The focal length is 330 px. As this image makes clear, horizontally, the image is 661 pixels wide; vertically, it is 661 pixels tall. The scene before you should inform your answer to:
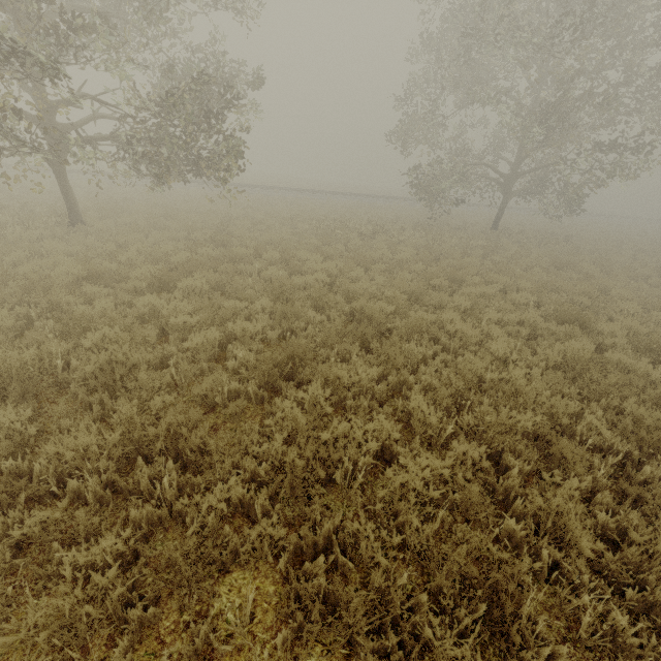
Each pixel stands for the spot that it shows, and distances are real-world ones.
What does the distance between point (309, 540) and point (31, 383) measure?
13.9ft

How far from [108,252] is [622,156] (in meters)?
21.5

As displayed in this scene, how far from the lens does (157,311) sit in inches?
276

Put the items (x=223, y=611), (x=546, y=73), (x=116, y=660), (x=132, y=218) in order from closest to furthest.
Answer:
(x=116, y=660) < (x=223, y=611) < (x=132, y=218) < (x=546, y=73)

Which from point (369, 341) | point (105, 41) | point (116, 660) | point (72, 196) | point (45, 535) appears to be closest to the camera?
point (116, 660)

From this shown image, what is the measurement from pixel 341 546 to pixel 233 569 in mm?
1010

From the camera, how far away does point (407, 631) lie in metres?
2.65

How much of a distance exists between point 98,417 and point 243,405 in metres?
1.81

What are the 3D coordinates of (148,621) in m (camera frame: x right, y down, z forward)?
(-1.42, 2.27, 2.58)

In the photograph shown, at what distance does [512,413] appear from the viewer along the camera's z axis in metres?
4.73

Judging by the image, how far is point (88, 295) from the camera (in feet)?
24.0

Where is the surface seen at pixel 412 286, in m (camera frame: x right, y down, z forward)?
(2.37, -1.26, 9.52)

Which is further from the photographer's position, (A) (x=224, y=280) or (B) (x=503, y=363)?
(A) (x=224, y=280)

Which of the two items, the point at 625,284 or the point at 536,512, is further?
the point at 625,284

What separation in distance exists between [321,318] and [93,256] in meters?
7.11

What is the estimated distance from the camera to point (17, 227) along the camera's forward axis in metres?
10.4

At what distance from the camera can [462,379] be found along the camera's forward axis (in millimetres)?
5371

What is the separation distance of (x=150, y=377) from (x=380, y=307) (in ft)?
16.0

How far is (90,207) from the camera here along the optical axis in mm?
15094

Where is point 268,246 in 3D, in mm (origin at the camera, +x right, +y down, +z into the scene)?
(-2353, -3170, 12445)

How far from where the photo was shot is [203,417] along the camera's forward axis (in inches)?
182

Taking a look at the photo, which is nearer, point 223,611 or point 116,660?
point 116,660

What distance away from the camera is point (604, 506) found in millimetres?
3834
